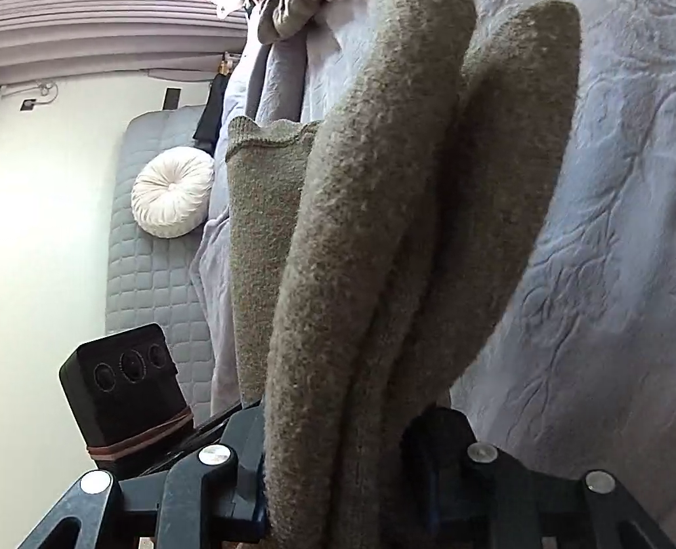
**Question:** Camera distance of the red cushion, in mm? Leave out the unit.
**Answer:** Not found.

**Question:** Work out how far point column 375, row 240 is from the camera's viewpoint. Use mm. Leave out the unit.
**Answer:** 64

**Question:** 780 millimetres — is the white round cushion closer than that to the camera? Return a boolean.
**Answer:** False

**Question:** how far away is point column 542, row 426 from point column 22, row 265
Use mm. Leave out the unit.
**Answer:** 2018

